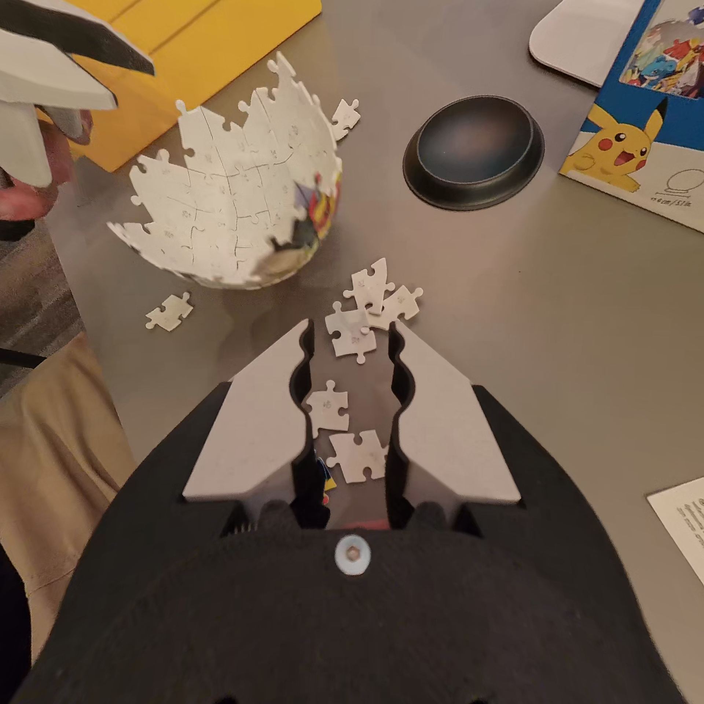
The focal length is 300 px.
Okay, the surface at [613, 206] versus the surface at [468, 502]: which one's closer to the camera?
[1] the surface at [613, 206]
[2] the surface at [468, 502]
2
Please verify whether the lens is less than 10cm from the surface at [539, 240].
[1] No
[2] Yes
1
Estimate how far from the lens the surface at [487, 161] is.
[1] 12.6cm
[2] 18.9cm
2
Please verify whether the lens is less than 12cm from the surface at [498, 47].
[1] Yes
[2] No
2
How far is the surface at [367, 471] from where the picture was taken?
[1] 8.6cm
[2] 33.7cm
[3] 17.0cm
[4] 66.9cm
3
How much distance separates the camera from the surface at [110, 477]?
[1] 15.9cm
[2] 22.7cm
2
